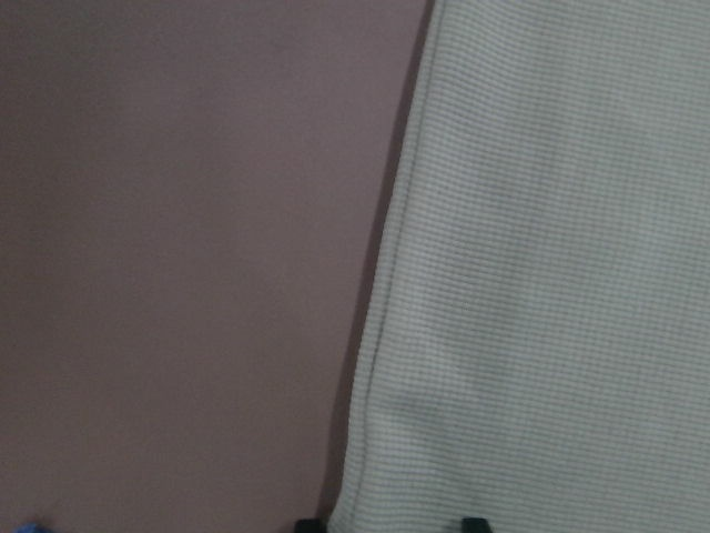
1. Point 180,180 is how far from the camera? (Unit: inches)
5.9
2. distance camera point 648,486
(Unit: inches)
6.0
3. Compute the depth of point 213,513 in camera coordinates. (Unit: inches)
5.8
